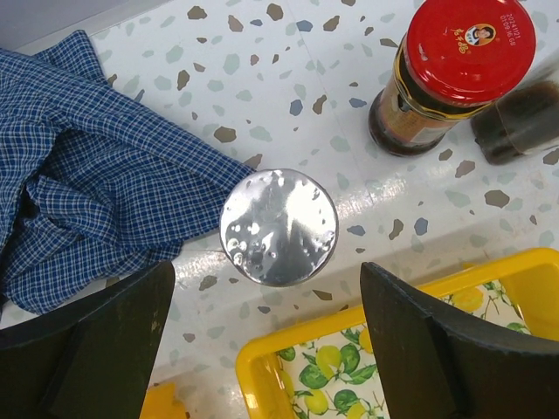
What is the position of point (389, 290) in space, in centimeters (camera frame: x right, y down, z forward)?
(3.3, 2.5, 10.8)

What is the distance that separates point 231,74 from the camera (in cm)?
32.5

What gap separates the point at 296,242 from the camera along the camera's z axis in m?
0.159

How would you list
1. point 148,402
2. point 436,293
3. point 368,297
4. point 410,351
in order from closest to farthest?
point 410,351 → point 368,297 → point 436,293 → point 148,402

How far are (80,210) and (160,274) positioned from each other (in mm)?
168

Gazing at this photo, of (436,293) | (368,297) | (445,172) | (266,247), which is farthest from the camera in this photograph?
(445,172)

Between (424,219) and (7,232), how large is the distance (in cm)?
33.7

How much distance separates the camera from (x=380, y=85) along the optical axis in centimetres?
31.4

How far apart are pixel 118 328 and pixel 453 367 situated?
87 mm

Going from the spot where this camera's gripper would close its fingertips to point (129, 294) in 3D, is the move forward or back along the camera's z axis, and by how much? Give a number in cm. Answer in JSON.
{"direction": "back", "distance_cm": 4.4}

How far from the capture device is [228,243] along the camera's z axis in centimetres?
16.2

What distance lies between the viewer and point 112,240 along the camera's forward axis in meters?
0.258

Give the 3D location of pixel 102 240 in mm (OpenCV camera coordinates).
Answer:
(-137, 21, 253)

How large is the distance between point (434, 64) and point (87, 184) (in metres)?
0.277

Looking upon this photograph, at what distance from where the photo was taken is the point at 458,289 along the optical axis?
23.8 cm

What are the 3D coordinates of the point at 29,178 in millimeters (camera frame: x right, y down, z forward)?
(-198, -26, 261)

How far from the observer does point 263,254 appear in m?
0.160

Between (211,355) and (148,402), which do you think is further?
(211,355)

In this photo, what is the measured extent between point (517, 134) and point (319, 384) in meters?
0.249

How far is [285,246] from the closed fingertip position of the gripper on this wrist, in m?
0.016

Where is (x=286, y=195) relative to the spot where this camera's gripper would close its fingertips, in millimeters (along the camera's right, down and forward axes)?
(9, -32, 12)

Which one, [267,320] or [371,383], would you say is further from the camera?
[267,320]

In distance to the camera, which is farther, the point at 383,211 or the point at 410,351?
the point at 383,211

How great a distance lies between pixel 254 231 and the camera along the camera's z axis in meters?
0.161

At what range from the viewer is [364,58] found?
0.317 meters

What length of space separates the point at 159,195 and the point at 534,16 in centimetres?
37.4

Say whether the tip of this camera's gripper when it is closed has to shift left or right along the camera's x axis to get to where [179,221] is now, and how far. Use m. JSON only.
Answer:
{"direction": "left", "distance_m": 0.081}
